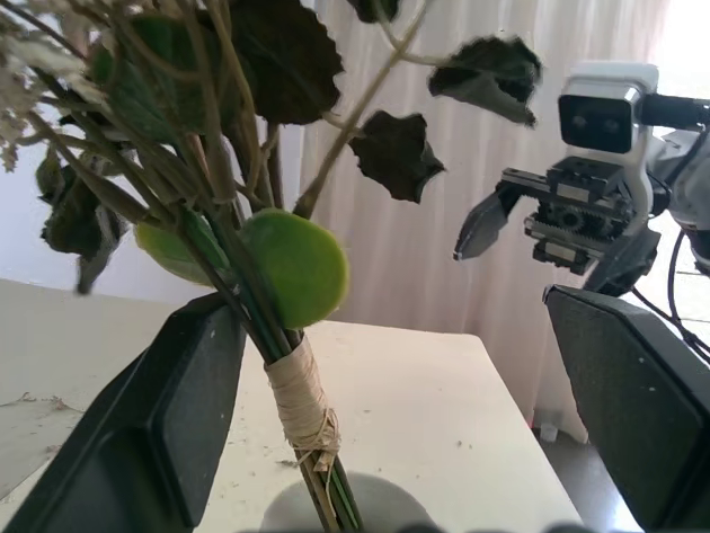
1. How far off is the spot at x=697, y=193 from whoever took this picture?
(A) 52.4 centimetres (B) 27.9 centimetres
B
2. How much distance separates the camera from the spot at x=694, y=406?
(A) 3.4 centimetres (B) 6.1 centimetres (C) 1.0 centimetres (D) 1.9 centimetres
B
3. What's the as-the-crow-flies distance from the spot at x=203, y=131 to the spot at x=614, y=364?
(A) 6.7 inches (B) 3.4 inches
B
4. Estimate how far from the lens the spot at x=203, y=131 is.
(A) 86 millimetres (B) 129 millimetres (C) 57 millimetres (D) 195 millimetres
A
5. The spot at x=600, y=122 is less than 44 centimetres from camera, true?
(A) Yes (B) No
A
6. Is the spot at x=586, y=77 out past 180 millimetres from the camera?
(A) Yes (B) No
A
